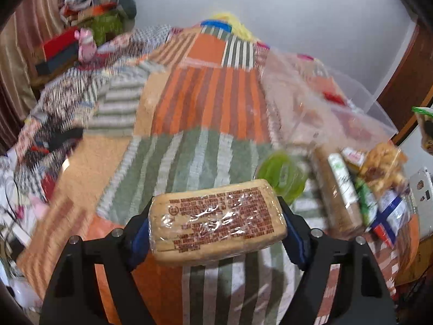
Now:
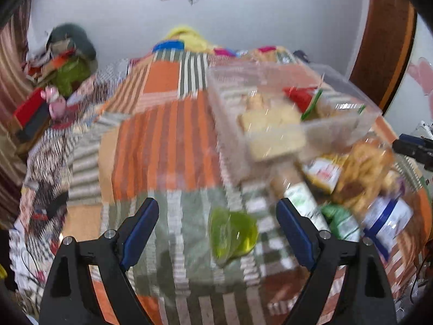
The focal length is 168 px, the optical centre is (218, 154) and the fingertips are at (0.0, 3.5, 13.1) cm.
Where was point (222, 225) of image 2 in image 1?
[285, 163]
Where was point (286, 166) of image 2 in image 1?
[328, 141]
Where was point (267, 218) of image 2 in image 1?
[307, 179]
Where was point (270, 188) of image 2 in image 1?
[314, 154]
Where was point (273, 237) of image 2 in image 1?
[309, 197]
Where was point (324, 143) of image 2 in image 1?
[354, 136]
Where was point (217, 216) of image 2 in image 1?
[280, 156]
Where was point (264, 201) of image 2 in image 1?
[305, 165]
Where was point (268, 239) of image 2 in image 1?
[306, 198]
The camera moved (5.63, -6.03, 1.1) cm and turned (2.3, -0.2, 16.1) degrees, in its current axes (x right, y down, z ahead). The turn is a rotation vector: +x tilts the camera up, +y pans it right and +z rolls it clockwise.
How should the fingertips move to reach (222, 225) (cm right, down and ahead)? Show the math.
In image 1: (285, 163)
Lens distortion: small
Without the rotation = (285, 163) rotated by (-2.3, 0.2, -16.1) degrees = (287, 151)
Shift in y = 151 − 225 = -74 px
Pixels from centre = 151 − 154 = -3 px
Depth = (focal length × move down − pixels from centre × move ahead) ÷ shift = (168 × (-6.03) − (-3) × 1.1) ÷ (-74) = (-1013.04 − (-3.3)) ÷ (-74) = -1009.74 ÷ (-74) = 13.6 cm
Right of the camera ≈ 0.4 cm
Down from the camera ≈ 6.1 cm
From the fingertips = (right, down, depth) − fingertips = (0.4, 6.1, 13.6) − (0.0, 3.5, 13.1) = (0.4, 2.6, 0.5) cm
Between the fingers? no
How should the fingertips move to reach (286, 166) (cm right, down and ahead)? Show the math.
In image 1: (328, 141)
Lens distortion: too large to triangulate
Estimated depth ≈ 16.3 cm
Right of the camera ≈ 7.1 cm
Down from the camera ≈ 1.2 cm
From the fingertips = (right, down, depth) − fingertips = (7.1, 1.2, 16.3) − (0.0, 3.5, 13.1) = (7.1, -2.3, 3.2) cm
Between the fingers? no
